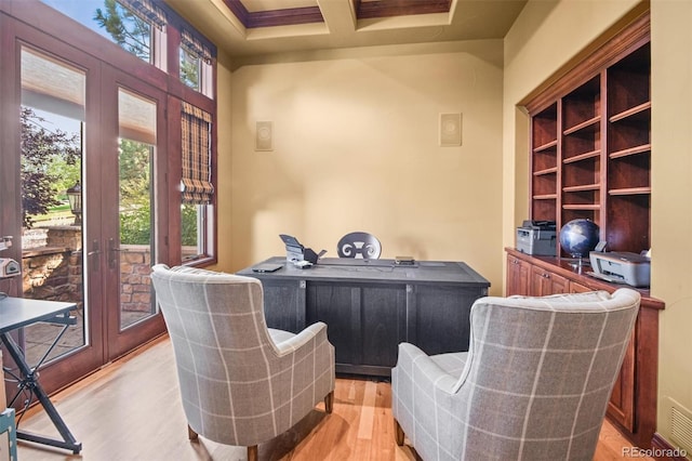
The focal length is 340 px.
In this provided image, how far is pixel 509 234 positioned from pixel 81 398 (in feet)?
14.0

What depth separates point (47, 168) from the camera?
7.86 feet

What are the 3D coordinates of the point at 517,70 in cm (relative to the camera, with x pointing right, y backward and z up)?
(190, -376, 177)

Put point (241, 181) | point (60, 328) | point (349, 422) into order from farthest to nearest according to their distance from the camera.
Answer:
1. point (241, 181)
2. point (60, 328)
3. point (349, 422)

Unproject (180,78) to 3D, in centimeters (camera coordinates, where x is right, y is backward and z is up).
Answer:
(-182, -373, 167)

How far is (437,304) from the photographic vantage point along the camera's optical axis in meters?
2.41

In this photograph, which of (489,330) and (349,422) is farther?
(349,422)

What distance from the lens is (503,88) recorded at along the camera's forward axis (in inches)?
165

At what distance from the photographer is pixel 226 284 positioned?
1.43 m

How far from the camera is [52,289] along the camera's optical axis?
2459 mm

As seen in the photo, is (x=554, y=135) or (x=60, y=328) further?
(x=554, y=135)

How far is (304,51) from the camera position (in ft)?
15.0

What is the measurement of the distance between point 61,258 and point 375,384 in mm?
2513

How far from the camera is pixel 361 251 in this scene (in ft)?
11.8

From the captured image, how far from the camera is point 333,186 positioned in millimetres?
4582

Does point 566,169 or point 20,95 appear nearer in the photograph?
point 20,95

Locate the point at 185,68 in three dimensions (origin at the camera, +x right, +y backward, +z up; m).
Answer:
(-1.86, -3.94, 1.87)

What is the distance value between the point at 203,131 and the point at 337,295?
293 centimetres

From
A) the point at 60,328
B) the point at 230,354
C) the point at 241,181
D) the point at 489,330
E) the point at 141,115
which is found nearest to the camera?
the point at 489,330

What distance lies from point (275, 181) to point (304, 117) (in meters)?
0.95

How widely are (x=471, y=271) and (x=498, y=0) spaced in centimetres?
275

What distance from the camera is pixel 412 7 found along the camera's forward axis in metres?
3.94

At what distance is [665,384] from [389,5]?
4.24 meters
